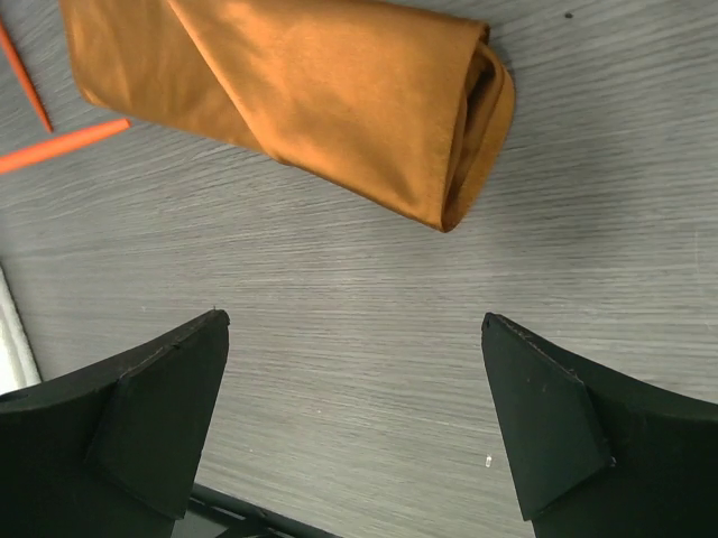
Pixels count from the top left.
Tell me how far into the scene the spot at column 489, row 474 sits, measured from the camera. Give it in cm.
23.5 centimeters from the camera.
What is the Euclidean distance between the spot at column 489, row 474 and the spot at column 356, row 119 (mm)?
Looks like 195 millimeters.
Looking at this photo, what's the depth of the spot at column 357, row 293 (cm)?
I'd estimate 24.3 centimeters.
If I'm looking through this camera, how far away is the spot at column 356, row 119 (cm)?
Roughly 18.9 centimeters.
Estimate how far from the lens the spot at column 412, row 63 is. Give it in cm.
The depth is 16.7 centimeters.
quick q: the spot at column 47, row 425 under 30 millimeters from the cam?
No
